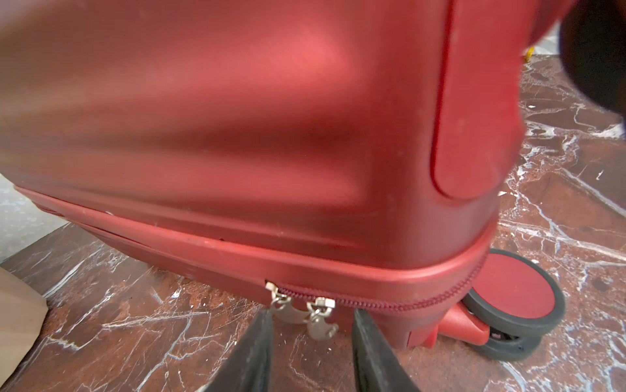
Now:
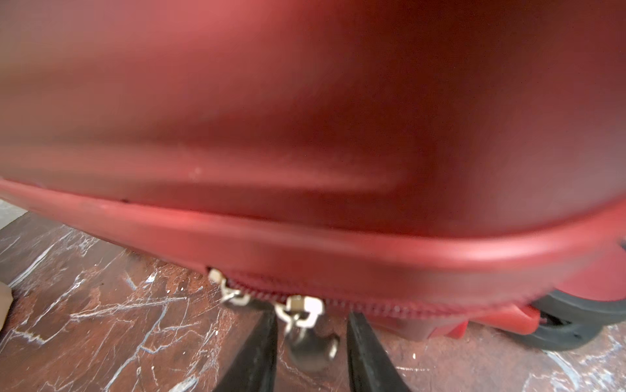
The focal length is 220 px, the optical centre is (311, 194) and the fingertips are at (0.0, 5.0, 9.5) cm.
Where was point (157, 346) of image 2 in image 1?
[183, 353]
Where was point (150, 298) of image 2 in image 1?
[175, 312]
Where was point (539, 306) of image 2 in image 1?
[488, 322]
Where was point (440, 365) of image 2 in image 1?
[421, 373]
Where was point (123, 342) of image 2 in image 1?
[152, 350]
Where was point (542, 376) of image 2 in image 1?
[498, 382]
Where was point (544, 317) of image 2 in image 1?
[498, 333]
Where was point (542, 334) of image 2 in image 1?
[495, 346]
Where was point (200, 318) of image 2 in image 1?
[221, 330]
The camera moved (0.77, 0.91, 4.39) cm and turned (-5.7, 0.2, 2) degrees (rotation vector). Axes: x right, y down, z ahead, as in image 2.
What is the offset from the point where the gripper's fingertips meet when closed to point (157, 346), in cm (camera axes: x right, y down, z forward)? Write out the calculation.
Same point in image 1: (183, 353)
Lens distortion: small
With the camera's turn undone = (183, 353) rotated by (5.7, -0.2, -2) degrees = (195, 326)
Disparity in x = 195 - 157 = 38 px
Pixels from centre = 195 - 311 = -116 px
Depth = (focal length × move right - pixels from centre × move ahead) / disparity = (220 × 0.77 - (-116) × 4.39) / 38 = (169.4 - (-509.24)) / 38 = 678.64 / 38 = 17.9 cm
Right of the camera ≈ -12.6 cm
Down from the camera ≈ 11.6 cm
Offset = (right, down, depth) - fingertips = (-12.6, 11.6, 17.9) - (0.0, 5.0, 9.5) = (-12.6, 6.6, 8.4) cm
If I closed now, would that point be between the fingertips? no
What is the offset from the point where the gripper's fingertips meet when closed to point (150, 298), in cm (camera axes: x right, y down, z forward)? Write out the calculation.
Same point in image 1: (175, 312)
Lens distortion: small
With the camera's turn undone = (175, 312) rotated by (5.7, -0.2, -2) degrees = (184, 290)
Disparity in x = 184 - 150 = 34 px
Pixels from centre = 184 - 311 = -127 px
Depth = (focal length × move right - pixels from centre × move ahead) / disparity = (220 × 0.77 - (-127) × 4.39) / 34 = (169.4 - (-557.53)) / 34 = 726.93 / 34 = 21.4 cm
Right of the camera ≈ -15.8 cm
Down from the camera ≈ 9.4 cm
Offset = (right, down, depth) - fingertips = (-15.8, 9.4, 21.4) - (0.0, 5.0, 9.5) = (-15.8, 4.4, 11.9) cm
If I closed now, would that point be between the fingertips? no
